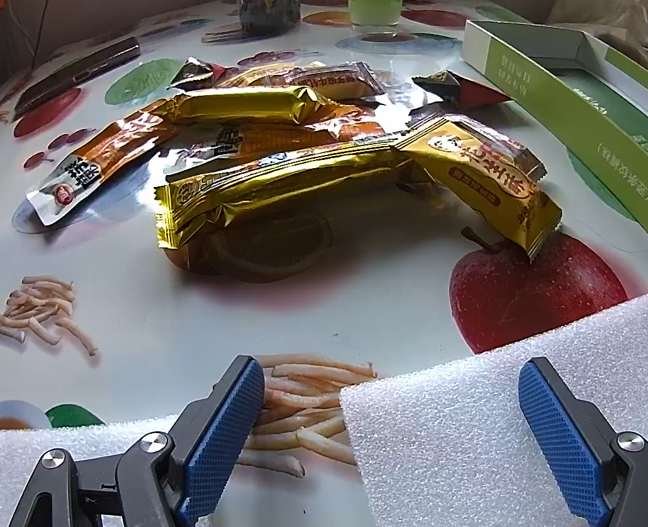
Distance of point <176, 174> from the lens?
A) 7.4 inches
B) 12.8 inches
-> A
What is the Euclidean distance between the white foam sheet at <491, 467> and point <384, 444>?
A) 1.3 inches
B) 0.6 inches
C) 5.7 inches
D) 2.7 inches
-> A
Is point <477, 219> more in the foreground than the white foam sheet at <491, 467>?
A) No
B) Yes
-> A
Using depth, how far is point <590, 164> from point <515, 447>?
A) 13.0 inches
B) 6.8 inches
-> B
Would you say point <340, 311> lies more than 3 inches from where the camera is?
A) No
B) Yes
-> B
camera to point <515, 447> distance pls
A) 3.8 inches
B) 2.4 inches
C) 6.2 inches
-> A
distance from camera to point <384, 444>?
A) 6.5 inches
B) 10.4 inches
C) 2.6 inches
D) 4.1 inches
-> D
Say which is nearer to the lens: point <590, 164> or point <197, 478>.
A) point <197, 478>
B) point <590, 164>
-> A
